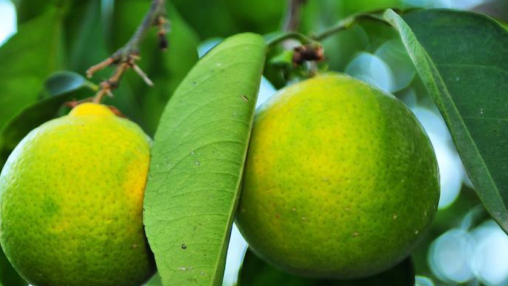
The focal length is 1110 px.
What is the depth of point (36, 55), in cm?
44.9
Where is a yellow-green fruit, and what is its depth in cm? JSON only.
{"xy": [337, 179], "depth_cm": 33.3}
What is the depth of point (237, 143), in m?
0.329
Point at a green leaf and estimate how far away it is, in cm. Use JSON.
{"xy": [200, 179], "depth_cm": 31.8}
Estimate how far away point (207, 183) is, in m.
0.318
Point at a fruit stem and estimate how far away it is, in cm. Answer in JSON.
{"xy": [350, 23], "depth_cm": 37.9}
